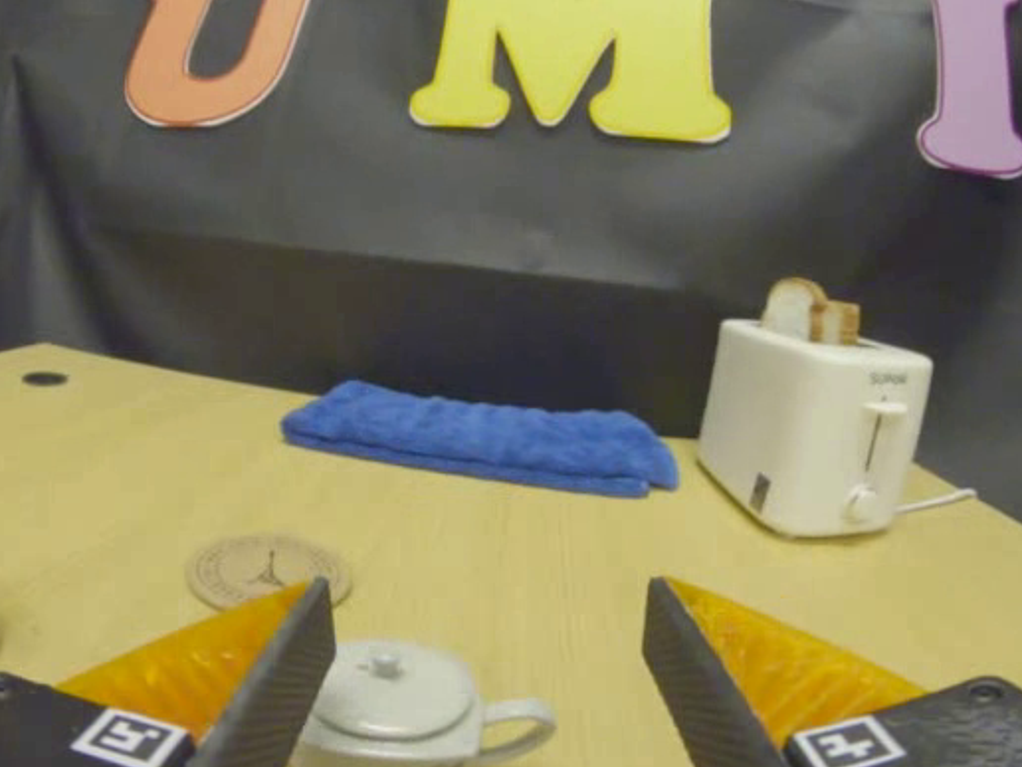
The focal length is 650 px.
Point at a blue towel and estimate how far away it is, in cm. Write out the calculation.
Pixel: (597, 452)
Endpoints: (289, 415), (672, 460)
Size in pixels = √((672 − 289)² + (460 − 415)²) = 386 px
Actual size ≈ 36.6 cm
Distance = focal length × actual size ÷ size in pixels = 650 × 36.6 ÷ 386 = 61.6 cm
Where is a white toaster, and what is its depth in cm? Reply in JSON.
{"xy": [817, 403], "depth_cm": 43.9}
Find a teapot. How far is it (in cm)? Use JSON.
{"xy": [393, 750], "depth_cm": 14.8}
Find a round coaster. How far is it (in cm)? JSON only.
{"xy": [244, 567], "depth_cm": 33.7}
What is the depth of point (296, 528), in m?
0.411
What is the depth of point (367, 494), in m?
0.488
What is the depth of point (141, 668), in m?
0.094
